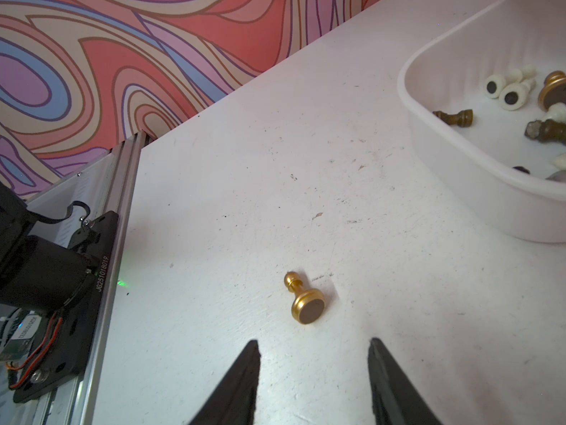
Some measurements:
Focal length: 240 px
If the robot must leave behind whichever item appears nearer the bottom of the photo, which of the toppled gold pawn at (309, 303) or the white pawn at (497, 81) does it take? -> The white pawn.
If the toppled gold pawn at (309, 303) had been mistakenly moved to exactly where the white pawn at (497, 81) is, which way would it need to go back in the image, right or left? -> Left.
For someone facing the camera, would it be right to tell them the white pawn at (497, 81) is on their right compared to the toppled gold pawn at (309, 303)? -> No.
